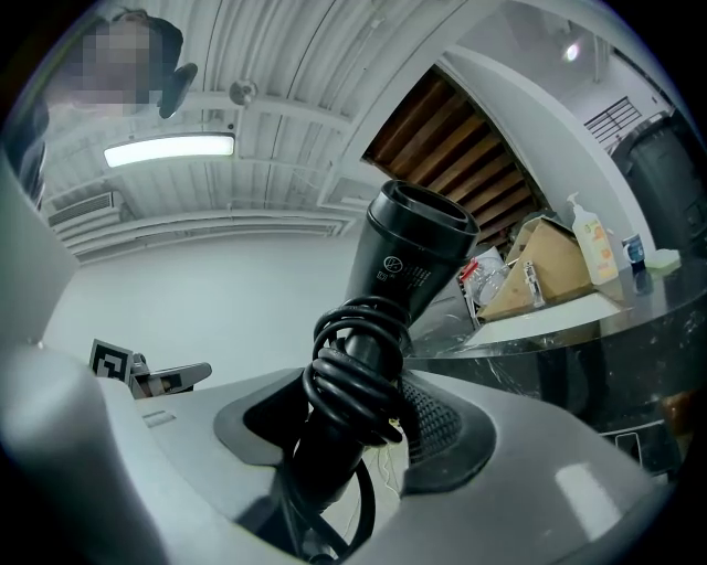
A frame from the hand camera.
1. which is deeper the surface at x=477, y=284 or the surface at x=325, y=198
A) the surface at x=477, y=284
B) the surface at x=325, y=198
B
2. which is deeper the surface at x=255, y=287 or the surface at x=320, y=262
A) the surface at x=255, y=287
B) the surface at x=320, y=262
B
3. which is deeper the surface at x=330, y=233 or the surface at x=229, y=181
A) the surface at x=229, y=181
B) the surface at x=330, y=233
B
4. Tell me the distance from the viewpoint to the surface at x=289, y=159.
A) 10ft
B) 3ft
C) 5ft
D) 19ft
C
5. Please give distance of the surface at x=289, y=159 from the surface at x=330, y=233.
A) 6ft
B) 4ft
B
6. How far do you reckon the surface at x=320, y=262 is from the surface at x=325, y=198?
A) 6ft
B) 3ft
B
